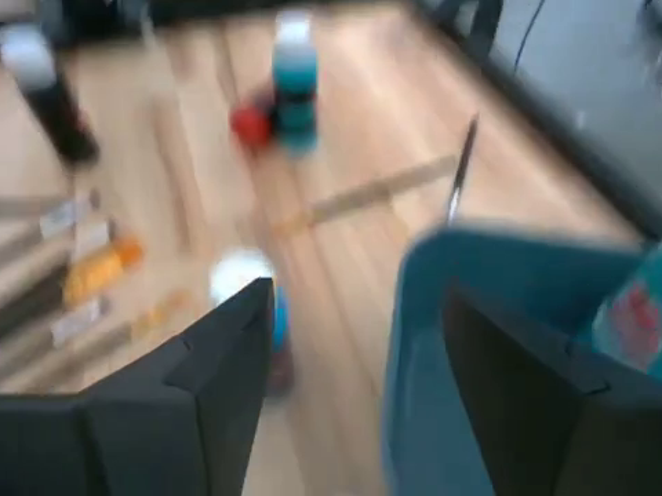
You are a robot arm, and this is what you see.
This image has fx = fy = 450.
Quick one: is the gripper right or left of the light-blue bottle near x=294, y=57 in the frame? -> right
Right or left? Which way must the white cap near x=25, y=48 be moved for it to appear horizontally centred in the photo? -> right
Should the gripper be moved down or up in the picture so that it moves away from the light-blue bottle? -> down
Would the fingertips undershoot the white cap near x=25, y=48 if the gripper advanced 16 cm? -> yes
